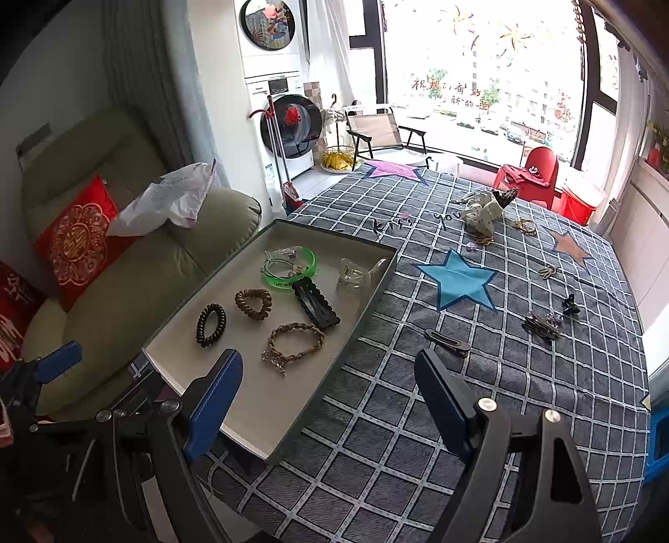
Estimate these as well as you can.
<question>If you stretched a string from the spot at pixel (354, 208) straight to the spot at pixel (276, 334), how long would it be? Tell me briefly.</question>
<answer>Somewhere around 30.2 centimeters.</answer>
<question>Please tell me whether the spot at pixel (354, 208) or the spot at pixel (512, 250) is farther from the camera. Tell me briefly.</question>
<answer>The spot at pixel (354, 208) is farther.</answer>
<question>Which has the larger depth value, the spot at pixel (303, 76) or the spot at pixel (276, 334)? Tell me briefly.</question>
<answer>The farther one is the spot at pixel (303, 76).</answer>
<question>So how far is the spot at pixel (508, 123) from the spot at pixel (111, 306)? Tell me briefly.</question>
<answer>About 253.2 centimeters.</answer>
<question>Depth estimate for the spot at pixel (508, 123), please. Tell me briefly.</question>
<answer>133.3 centimeters or so.</answer>
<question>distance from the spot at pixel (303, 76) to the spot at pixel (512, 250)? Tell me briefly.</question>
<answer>It's about 202.0 centimeters.</answer>
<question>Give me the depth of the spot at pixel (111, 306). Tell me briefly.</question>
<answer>Roughly 49.3 centimeters from the viewpoint.</answer>
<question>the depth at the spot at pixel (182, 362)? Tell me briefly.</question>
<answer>Close to 26.9 centimeters.</answer>
